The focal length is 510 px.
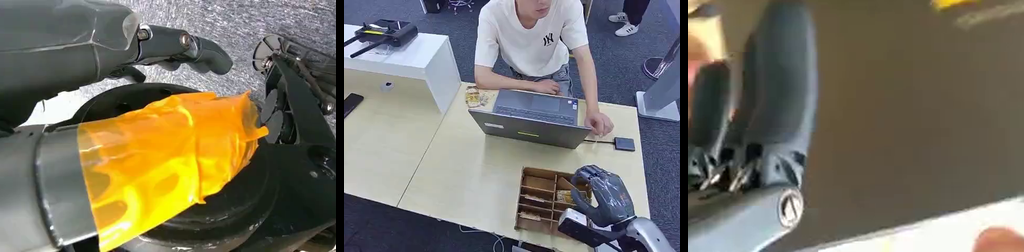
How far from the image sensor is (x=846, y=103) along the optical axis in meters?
0.308

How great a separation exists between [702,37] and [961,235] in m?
0.535

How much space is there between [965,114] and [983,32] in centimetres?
6.6

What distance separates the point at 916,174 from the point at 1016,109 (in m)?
0.068

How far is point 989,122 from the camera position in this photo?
0.963 feet

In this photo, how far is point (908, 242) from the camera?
33.40 inches

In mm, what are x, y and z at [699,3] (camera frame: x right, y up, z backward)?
(-136, 107, -426)

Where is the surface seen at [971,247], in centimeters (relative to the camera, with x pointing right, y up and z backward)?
(16.8, -18.3, -83.5)

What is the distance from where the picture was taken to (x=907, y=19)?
34.7 cm

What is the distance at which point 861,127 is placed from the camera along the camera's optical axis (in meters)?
0.297

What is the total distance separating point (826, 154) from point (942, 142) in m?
0.062

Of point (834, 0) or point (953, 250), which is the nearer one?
point (834, 0)

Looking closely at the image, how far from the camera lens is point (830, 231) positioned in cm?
25.8

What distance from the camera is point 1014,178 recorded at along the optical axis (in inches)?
10.75

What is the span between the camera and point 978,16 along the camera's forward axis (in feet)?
1.126

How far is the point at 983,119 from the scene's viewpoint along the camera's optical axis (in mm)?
295

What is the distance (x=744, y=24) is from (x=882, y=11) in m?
0.096

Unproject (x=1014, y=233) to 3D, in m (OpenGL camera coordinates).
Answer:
(0.224, -0.155, -0.814)

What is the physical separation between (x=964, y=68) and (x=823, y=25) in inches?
3.80
